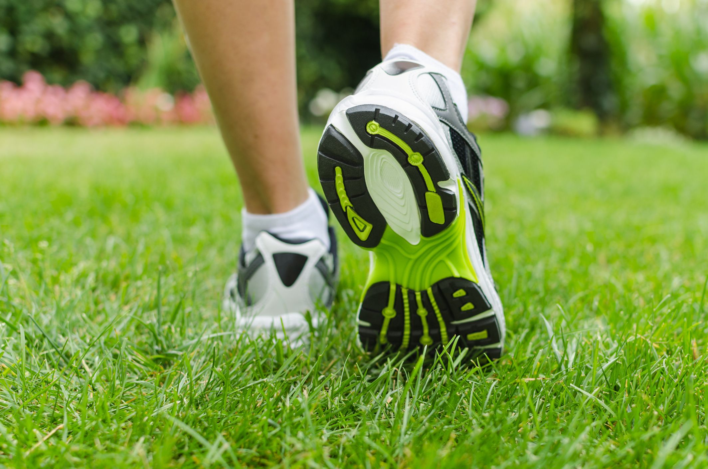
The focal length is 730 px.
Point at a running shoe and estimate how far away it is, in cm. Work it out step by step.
Pixel: (413, 211)
Endpoints: (379, 64), (442, 343)
Size in the image = sqrt((442 - 379)^2 + (343 - 64)^2) = 286 px
Physical size ≈ 18.6 cm
Depth = focal length * physical size / size in the image = 730 * 18.6 / 286 = 47.5 cm
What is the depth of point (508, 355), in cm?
50.6
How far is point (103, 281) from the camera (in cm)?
64.5
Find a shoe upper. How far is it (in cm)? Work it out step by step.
Pixel: (284, 276)
Endpoints: (224, 295), (338, 261)
Size in the image = sqrt((338 - 224)^2 + (295 - 261)^2) = 119 px
Physical size ≈ 9.6 cm
Depth = focal length * physical size / size in the image = 730 * 9.6 / 119 = 58.9 cm
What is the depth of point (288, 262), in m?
0.582
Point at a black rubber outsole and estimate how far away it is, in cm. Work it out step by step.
Pixel: (428, 310)
Endpoints: (359, 315), (496, 319)
Size in the image = sqrt((496 - 359)^2 + (319 - 315)^2) = 137 px
Physical size ≈ 9.4 cm
Depth = focal length * physical size / size in the image = 730 * 9.4 / 137 = 50.1 cm
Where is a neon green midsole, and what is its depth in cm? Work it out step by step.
Pixel: (423, 256)
Endpoints: (369, 273), (465, 245)
Size in the image = sqrt((465 - 369)^2 + (273 - 245)^2) = 100 px
Physical size ≈ 6.7 cm
Depth = focal length * physical size / size in the image = 730 * 6.7 / 100 = 48.9 cm
